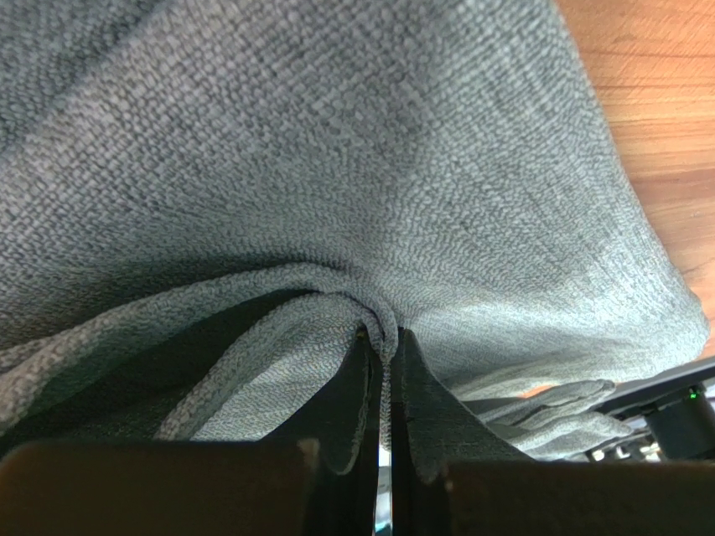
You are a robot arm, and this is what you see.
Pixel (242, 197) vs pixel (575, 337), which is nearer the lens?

Pixel (242, 197).

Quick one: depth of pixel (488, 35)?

67 millimetres.

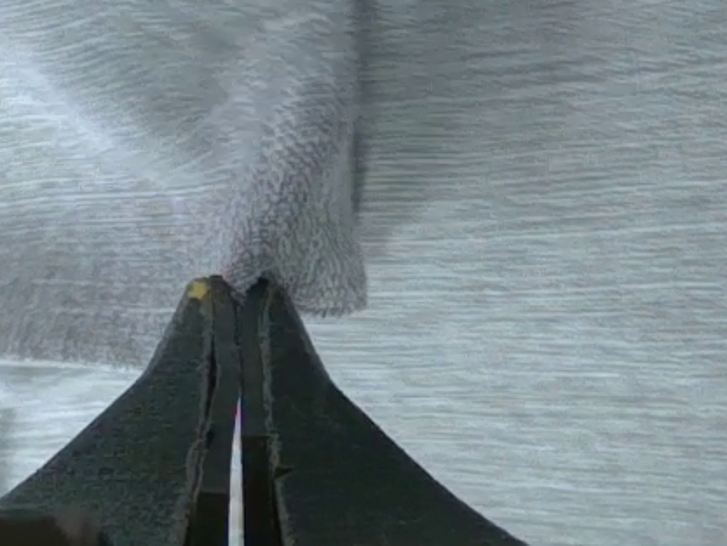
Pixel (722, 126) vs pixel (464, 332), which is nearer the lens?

Pixel (722, 126).

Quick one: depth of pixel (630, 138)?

154 millimetres.

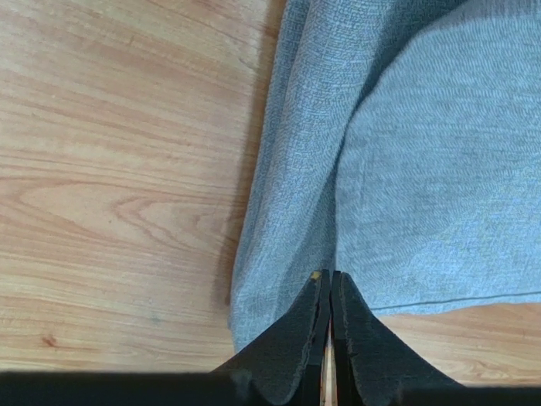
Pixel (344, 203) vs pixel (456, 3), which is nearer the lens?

Pixel (456, 3).

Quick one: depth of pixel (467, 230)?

261 millimetres.

